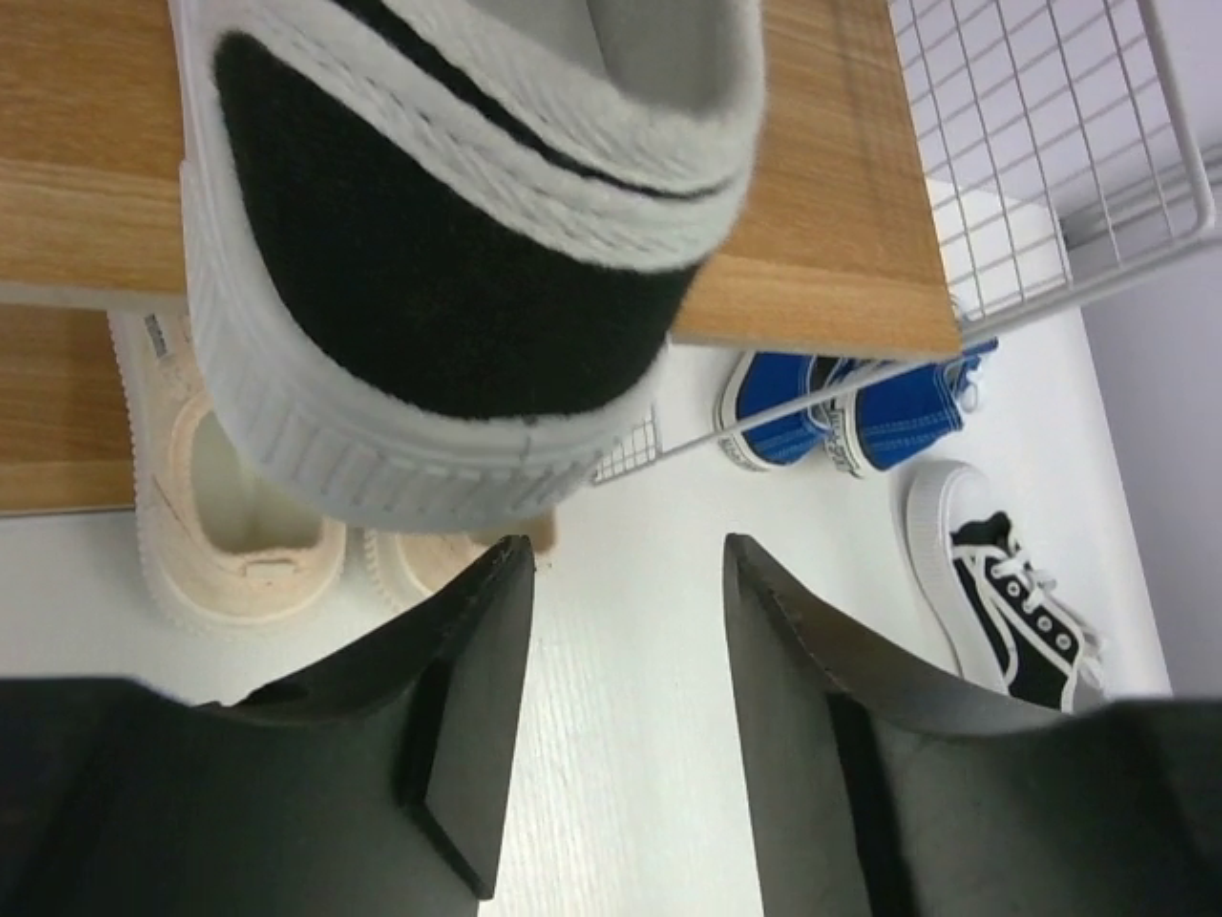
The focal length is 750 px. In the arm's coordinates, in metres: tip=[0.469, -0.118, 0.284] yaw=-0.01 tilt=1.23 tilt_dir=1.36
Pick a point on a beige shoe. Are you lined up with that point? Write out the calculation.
Beige shoe: pixel (235, 554)
Spot straight below the gripper: (371, 637)
Gap right in the picture ≈ -0.067 m
Gap up in the picture ≈ 0.019 m
Picture right, in the arm's axes = (cos(yaw), sin(yaw)) = (cos(-0.01), sin(-0.01)) = (1.000, -0.010)
Picture up, in the arm's axes = (-sin(yaw), cos(yaw)) = (0.010, 1.000)
Move = gap right × picture right + gap up × picture up = -0.067 × (1.000, -0.010) + 0.019 × (0.010, 1.000) = (-0.067, 0.020) m
Goal = tip + move = (0.469, -0.118) + (-0.067, 0.020) = (0.402, -0.098) m
Distance to move = √((-0.067)² + 0.020²) = 0.070 m
Lined up (within 0.02 m)? 0.070 ≥ 0.02, so no
